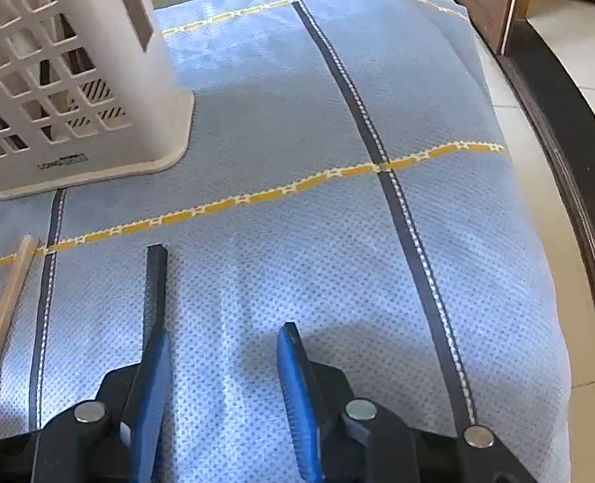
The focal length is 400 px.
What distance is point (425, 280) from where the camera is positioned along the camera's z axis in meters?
0.15

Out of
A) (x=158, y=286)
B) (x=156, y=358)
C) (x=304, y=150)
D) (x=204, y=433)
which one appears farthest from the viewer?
(x=304, y=150)

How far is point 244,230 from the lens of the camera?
0.555 feet

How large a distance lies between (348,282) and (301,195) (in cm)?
4.6

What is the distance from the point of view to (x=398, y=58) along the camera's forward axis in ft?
0.70

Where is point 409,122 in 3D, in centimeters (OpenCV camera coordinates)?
(5.7, -5.8, 18.7)

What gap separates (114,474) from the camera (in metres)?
0.06

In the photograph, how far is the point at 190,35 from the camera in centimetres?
24.2

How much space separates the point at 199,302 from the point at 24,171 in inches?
5.25

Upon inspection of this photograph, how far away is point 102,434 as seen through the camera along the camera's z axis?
67 millimetres

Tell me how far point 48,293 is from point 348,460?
16.0cm

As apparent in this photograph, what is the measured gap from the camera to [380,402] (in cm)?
12.7

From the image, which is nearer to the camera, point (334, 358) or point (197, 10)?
point (334, 358)

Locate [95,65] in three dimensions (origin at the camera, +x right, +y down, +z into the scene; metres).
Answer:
(-0.078, -0.071, 0.134)

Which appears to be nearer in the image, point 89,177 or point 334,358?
point 334,358

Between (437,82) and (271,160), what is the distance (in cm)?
10.4

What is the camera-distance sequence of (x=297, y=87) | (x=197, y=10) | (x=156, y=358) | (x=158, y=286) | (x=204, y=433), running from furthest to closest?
(x=197, y=10) > (x=297, y=87) > (x=158, y=286) > (x=204, y=433) > (x=156, y=358)

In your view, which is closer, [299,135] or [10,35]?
[10,35]

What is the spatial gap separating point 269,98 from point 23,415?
20.1 cm

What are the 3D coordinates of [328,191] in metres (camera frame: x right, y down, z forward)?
(0.014, -0.021, 0.173)

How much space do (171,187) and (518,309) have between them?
0.17 metres

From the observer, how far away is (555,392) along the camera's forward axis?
121mm

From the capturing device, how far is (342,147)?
0.18m
